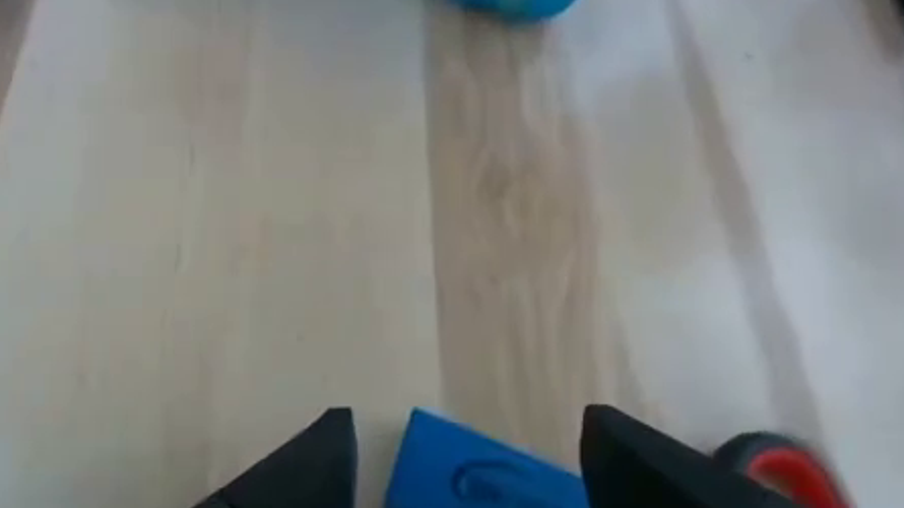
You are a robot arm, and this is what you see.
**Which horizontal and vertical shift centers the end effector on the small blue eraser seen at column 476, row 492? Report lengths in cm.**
0.2 centimeters to the right, then 1.7 centimeters down

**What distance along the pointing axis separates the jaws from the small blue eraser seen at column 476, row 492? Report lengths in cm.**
0.9 centimeters

